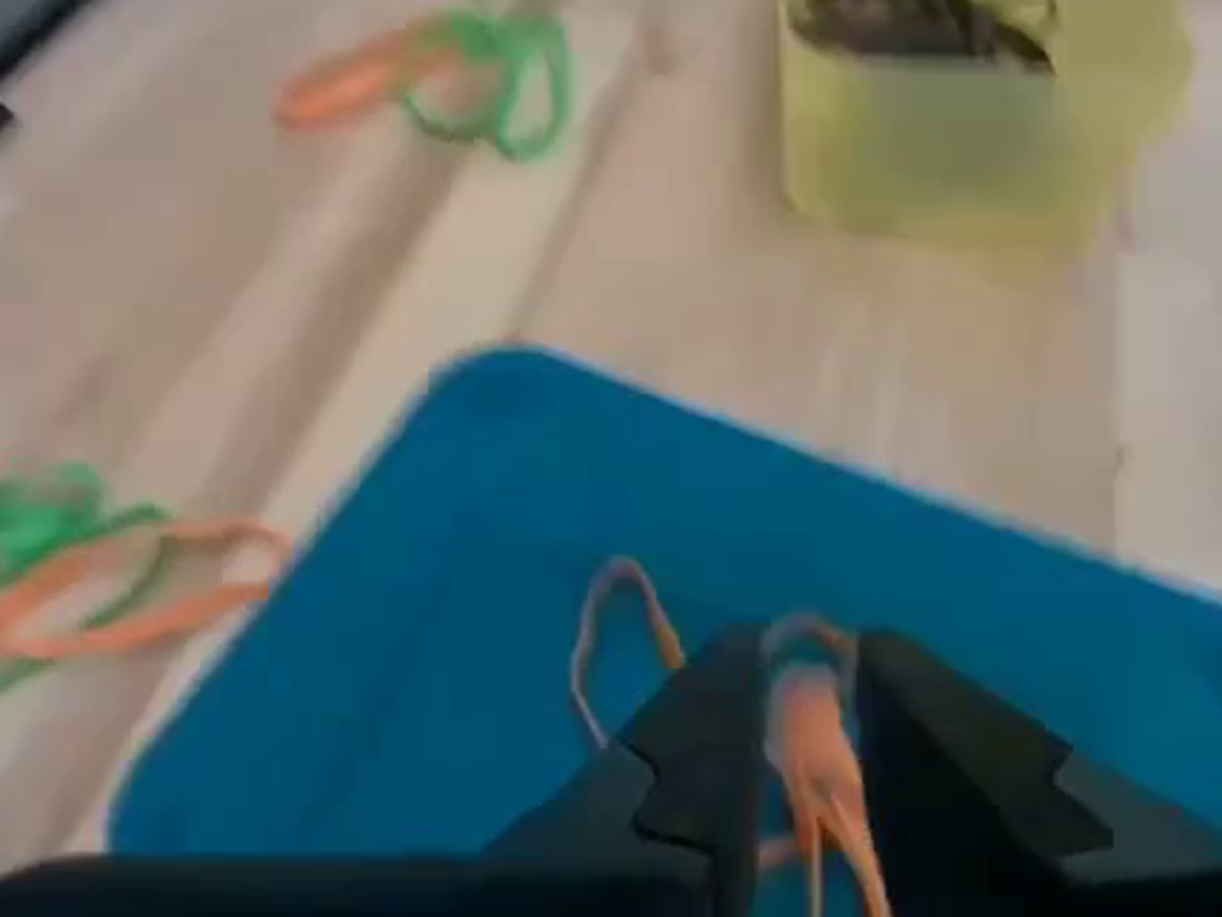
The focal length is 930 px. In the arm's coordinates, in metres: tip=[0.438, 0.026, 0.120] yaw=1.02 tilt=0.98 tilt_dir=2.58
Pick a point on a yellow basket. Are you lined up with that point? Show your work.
Yellow basket: at (949, 152)
Going straight down, the gripper lands at: (770, 892)
Offset right in the picture ≈ 0.060 m
Offset up in the picture ≈ 0.212 m
Picture right, in the arm's axes = (cos(yaw), sin(yaw)) = (cos(1.02), sin(1.02)) = (0.523, 0.852)
Picture up, in the arm's axes = (-sin(yaw), cos(yaw)) = (-0.852, 0.523)
Move = offset right × picture right + offset up × picture up = 0.060 × (0.523, 0.852) + 0.212 × (-0.852, 0.523) = (-0.149, 0.162) m
Goal = tip + move = (0.438, 0.026) + (-0.149, 0.162) = (0.289, 0.188) m
Distance to move = √((-0.149)² + 0.162²) = 0.220 m
Lined up (within 0.02 m)? 0.220 ≥ 0.02, so no
